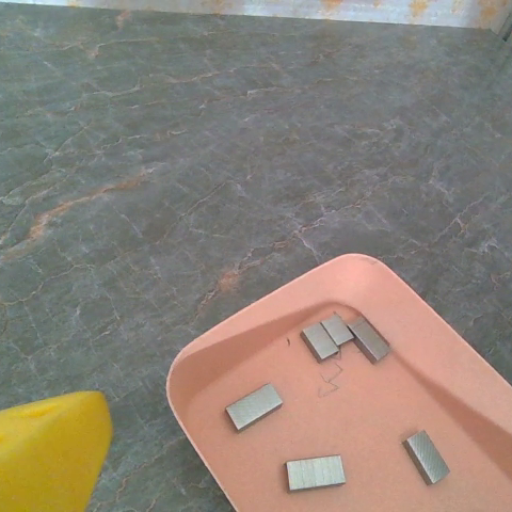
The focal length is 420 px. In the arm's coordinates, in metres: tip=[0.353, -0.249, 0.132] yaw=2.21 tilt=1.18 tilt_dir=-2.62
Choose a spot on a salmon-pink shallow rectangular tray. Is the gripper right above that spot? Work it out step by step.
Salmon-pink shallow rectangular tray: at (351, 408)
Spot straight below the gripper: (242, 510)
Gap right in the image ≈ 0.051 m
Gap up in the image ≈ 0.049 m
Image right, in the arm's axes = (cos(yaw), sin(yaw)) = (cos(2.21), sin(2.21)) = (-0.597, 0.803)
Image up, in the arm's axes = (-sin(yaw), cos(yaw)) = (-0.803, -0.597)
Move = gap right * image right + gap up * image up = 0.051 * (-0.597, 0.803) + 0.049 * (-0.803, -0.597) = (-0.070, 0.012) m
New position = tip + move = (0.353, -0.249) + (-0.070, 0.012) = (0.283, -0.237) m
Distance to move = sqrt((-0.070)^2 + 0.012^2) = 0.071 m
Lined up (within 0.02 m)? 0.071 >= 0.02, so no
